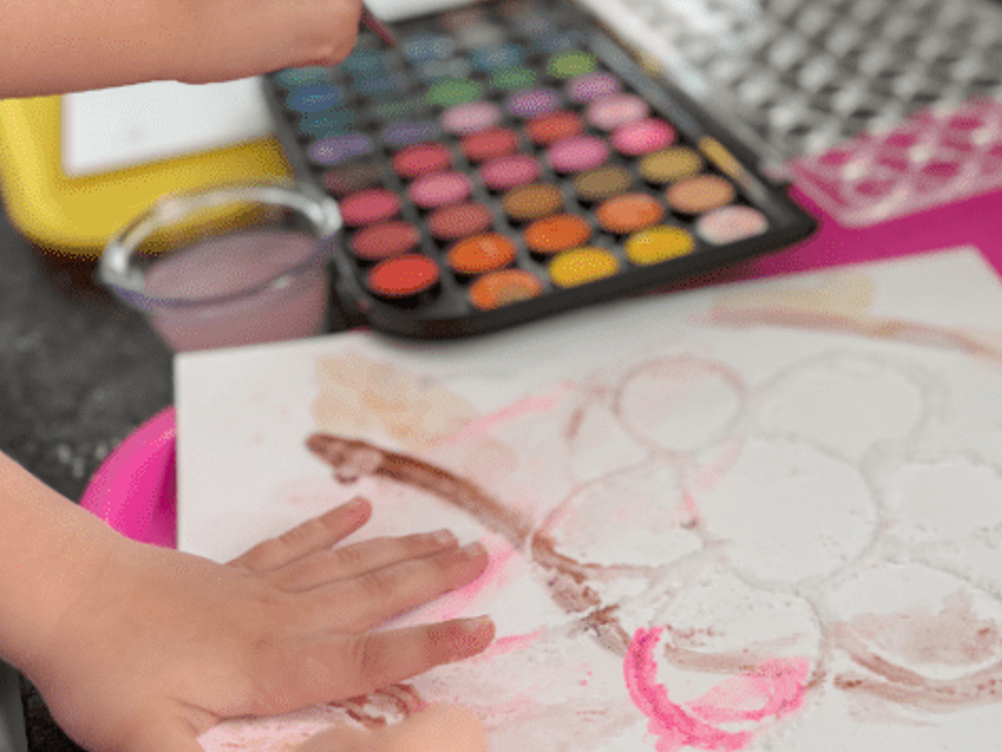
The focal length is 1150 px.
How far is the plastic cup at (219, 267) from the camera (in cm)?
59.3
